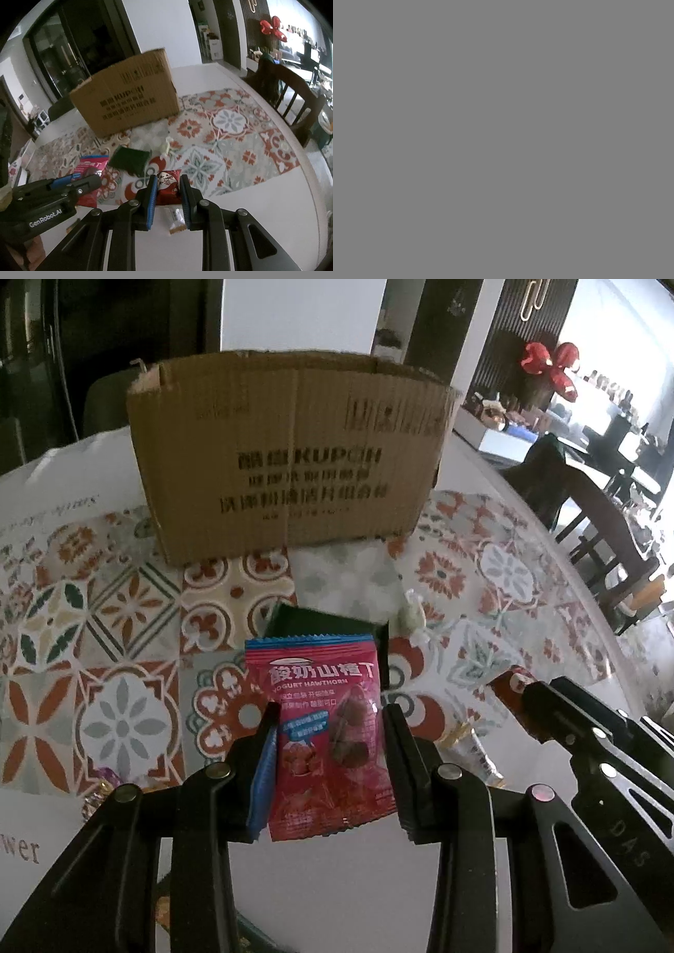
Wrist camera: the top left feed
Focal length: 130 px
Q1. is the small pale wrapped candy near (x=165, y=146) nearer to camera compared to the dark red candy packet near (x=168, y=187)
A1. no

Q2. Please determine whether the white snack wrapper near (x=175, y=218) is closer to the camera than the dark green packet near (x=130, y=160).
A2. yes

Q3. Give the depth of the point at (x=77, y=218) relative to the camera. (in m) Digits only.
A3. 0.179

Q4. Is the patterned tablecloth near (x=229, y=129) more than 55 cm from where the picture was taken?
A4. no

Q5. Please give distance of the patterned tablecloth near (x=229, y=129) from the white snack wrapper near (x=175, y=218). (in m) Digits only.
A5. 0.189

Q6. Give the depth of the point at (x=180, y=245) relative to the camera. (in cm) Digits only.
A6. 13.1

